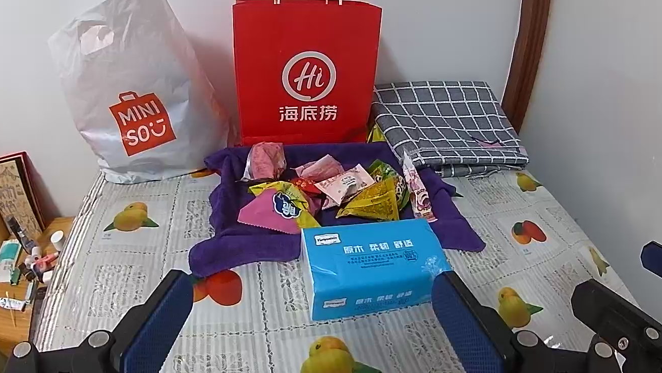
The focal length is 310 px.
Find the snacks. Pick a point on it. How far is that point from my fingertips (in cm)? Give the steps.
Where the fingertips would meet: pixel (311, 267), depth ≈ 13.1 cm
Snacks: pixel (333, 190), depth ≈ 43.0 cm
Ahead = object depth - fingertip depth = 43.0 - 13.1 = 29.9 cm
Right of the fingertips ≈ 3.1 cm
Down from the fingertips ≈ -3.0 cm
Total distance = √(ahead² + right² + down²) = √(29.9² + 3.1² + (-3.0)²) = 30.2 cm
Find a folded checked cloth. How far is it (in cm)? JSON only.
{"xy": [444, 119], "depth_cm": 59.8}
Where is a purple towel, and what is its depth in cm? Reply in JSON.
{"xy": [227, 248], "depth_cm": 34.8}
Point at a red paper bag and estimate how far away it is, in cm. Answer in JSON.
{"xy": [308, 63], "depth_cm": 45.1}
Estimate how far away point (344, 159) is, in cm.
54.3
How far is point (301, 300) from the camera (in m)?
0.335
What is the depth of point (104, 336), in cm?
6.3
